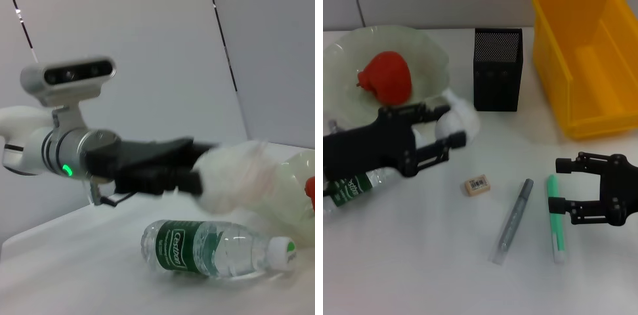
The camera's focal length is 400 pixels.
In the real scene, pixel 282,111 and pixel 71,224 are separated by 48 cm, point to point.
Along the camera's viewing axis, pixel 55,250 is 69 cm out.
The depth of pixel 282,111 minus the depth of pixel 250,247 comes out to 39 cm.
distance from pixel 182,179 to pixel 183,285 is roughly 17 cm
Comparing pixel 183,285 and pixel 182,179, the more distant object is pixel 183,285.
